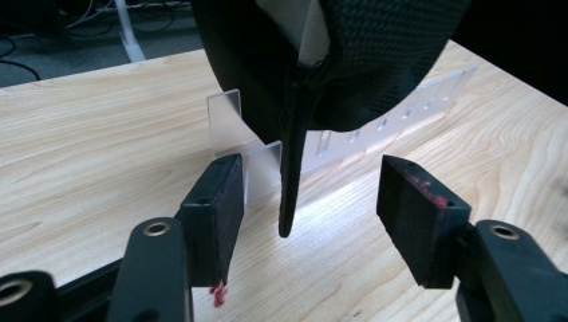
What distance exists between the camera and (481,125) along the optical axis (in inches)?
14.25

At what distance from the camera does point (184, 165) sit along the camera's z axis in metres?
0.260

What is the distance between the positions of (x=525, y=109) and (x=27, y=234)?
1.871 ft

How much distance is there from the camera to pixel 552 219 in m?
0.280

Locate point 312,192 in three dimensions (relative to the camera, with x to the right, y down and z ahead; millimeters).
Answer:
(27, 29, 261)

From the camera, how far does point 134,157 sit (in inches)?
10.14

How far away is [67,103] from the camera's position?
28.7cm

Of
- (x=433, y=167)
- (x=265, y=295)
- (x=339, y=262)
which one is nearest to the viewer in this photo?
(x=265, y=295)

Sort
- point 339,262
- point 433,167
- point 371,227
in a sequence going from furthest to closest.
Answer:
point 433,167 > point 371,227 > point 339,262

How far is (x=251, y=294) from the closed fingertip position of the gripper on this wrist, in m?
0.126

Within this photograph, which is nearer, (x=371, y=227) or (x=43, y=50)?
(x=371, y=227)

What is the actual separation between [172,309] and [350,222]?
0.707 feet

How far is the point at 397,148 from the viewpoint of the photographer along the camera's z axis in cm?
31.4

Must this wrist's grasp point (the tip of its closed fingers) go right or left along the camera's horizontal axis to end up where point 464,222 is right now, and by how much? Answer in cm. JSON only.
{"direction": "right", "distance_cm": 3.4}

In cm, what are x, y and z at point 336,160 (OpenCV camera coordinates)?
(5.3, 0.0, 28.5)

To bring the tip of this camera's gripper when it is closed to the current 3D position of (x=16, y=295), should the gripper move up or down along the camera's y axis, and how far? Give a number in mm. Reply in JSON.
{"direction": "down", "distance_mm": 17}

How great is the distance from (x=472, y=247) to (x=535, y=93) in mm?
514

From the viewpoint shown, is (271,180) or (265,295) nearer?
(265,295)

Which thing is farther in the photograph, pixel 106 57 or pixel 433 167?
pixel 106 57

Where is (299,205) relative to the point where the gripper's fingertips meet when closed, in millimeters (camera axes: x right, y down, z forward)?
(4, 32, 137)

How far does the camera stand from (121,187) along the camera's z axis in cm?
23.7

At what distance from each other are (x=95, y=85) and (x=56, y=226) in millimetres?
168

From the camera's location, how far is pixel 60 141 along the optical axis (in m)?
0.257

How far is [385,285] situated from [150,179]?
20.6 centimetres

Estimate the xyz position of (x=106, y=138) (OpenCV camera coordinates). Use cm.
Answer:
(-16.3, -2.0, 26.7)

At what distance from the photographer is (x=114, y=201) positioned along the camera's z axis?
0.228m

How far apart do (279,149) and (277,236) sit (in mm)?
71
